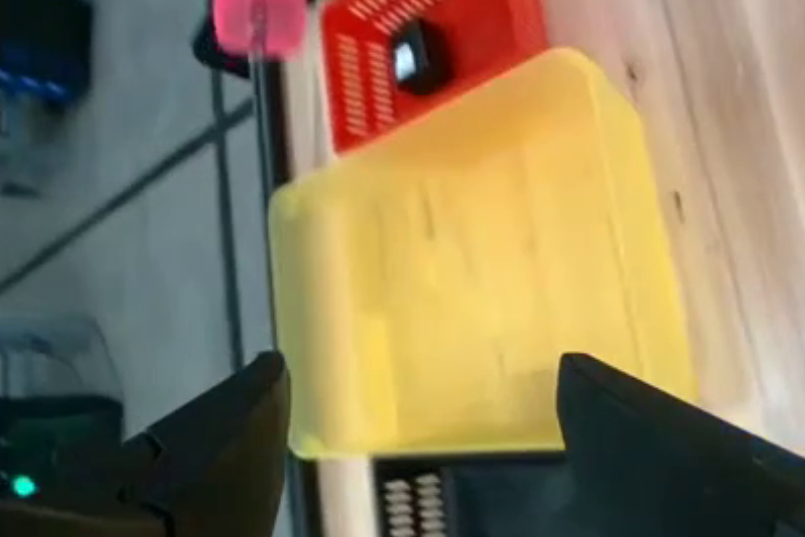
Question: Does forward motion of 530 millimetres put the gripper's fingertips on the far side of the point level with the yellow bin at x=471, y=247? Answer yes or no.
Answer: yes

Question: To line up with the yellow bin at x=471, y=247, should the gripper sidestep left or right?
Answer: right

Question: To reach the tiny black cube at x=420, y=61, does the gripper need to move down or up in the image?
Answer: up

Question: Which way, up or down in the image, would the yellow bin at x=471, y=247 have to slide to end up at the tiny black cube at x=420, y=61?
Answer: up

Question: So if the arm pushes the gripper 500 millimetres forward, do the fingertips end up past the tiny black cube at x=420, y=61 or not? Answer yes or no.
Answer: yes

